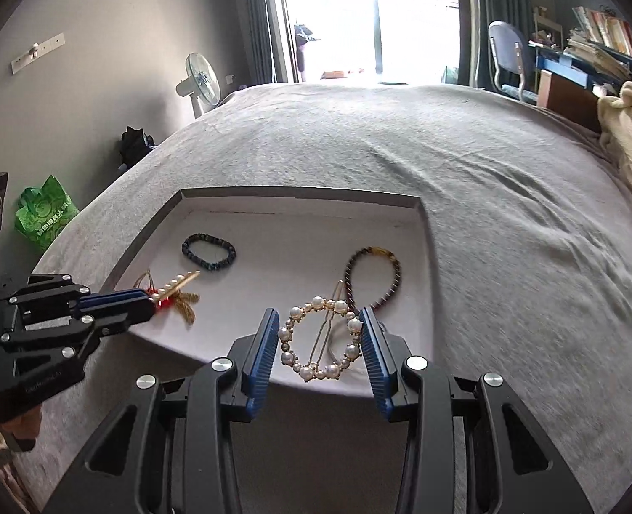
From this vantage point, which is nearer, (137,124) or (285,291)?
(285,291)

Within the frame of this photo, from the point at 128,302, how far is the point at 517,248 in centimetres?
35.3

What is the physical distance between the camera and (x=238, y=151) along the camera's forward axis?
43.6 centimetres

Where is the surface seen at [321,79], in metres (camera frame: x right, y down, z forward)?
(0.061, -2.080, 2.535)

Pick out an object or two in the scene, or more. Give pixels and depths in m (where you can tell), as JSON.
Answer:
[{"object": "grey bedspread", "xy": [509, 187], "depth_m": 0.296}, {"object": "round pearl hair clip", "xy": [320, 341], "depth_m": 0.190}, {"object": "fan", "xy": [200, 82], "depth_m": 1.263}, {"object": "green bag", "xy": [44, 217]}]

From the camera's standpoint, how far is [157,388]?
0.06 metres

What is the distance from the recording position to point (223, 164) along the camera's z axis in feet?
1.33

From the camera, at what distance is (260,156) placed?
16.12 inches

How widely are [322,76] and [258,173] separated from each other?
294.7cm

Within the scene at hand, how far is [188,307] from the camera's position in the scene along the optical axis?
215 millimetres

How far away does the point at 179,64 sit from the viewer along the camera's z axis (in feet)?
4.18

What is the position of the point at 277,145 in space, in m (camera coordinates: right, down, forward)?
(-0.069, -0.200, 0.433)

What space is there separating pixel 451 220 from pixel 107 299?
1.070ft

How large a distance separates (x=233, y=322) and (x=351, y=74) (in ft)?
10.80

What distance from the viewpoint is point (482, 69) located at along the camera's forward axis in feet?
4.26

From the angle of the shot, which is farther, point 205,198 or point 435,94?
point 435,94

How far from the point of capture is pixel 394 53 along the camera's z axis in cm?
179.5

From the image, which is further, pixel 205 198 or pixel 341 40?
pixel 341 40
